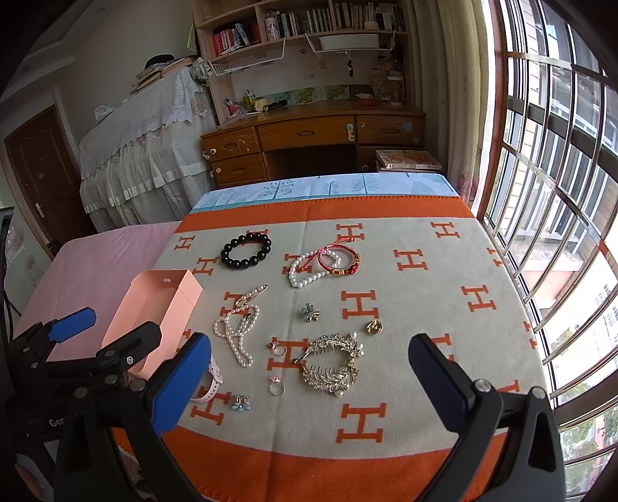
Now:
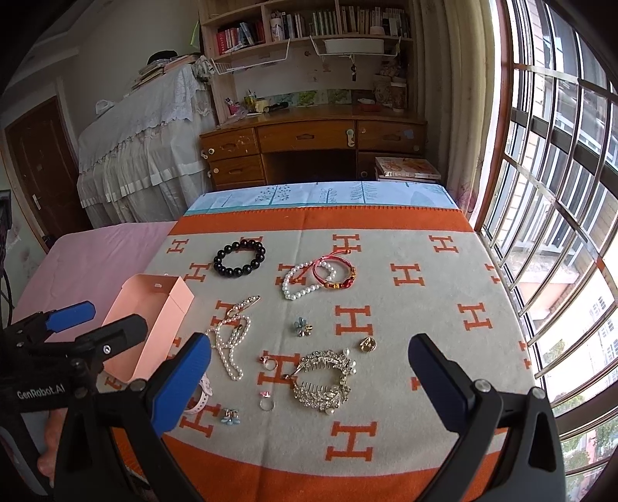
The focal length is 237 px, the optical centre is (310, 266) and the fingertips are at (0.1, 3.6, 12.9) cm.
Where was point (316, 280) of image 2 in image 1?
[322, 267]
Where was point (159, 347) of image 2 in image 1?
[169, 340]
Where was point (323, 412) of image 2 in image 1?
[332, 394]
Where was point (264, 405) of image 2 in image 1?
[274, 390]
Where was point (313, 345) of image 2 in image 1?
[320, 330]
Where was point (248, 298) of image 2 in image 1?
[256, 287]
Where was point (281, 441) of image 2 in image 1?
[291, 425]
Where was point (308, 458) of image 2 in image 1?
[318, 442]
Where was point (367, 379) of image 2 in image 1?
[375, 361]
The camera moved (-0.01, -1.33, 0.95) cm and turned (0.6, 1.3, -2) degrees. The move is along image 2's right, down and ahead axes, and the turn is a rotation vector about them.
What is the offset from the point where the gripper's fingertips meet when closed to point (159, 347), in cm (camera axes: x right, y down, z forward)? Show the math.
In image 1: (169, 340)
Lens distortion: too large to triangulate
Estimated depth ~ 25.9 cm
Right of the camera ~ -20.4 cm
Down from the camera ~ 11.0 cm
Offset = (right, down, depth) - fingertips = (-20.4, 11.0, 25.9) - (0.1, 3.6, 12.9) = (-20.5, 7.4, 13.0) cm
Between the fingers? no
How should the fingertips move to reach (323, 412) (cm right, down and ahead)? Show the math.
In image 1: (332, 394)
Lens distortion: too large to triangulate
Estimated depth ~ 21.5 cm
Right of the camera ~ 1.4 cm
Down from the camera ~ 15.5 cm
Offset = (right, down, depth) - fingertips = (1.4, 15.5, 21.5) - (0.1, 3.6, 12.9) = (1.3, 11.9, 8.6) cm
Between the fingers? no
